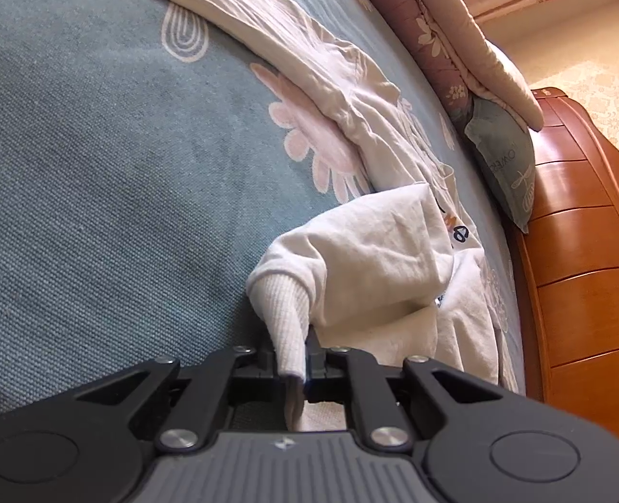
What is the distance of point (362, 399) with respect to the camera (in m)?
0.076

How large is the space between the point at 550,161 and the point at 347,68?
122.3 cm

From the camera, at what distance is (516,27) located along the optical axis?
186.8cm

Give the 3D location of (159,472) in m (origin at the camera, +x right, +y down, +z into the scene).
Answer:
(-0.025, 0.039, 0.050)

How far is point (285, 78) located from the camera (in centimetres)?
24.0

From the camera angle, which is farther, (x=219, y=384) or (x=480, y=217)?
(x=480, y=217)

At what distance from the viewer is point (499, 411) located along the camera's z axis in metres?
0.065

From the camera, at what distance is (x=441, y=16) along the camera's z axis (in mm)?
778

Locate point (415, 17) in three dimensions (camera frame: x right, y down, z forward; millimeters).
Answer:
(295, -618, 779)

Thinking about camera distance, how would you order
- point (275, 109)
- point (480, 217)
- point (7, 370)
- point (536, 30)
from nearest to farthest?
point (7, 370), point (275, 109), point (480, 217), point (536, 30)

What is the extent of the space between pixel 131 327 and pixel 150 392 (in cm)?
4.5

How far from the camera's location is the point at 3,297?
7.7 cm

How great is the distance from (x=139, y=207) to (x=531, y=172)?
3.911ft

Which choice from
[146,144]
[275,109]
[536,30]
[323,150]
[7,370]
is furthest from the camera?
[536,30]

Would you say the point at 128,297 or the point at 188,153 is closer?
the point at 128,297

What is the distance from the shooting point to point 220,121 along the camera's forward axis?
17.2 centimetres

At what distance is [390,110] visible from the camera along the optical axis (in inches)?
16.35

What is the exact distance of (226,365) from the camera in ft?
0.300

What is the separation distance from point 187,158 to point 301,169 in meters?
0.084

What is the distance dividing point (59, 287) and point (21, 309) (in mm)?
16

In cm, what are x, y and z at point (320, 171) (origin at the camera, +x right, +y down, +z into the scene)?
(0.7, -5.2, 23.3)

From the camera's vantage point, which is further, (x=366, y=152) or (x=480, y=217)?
(x=480, y=217)

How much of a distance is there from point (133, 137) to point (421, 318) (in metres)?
0.169
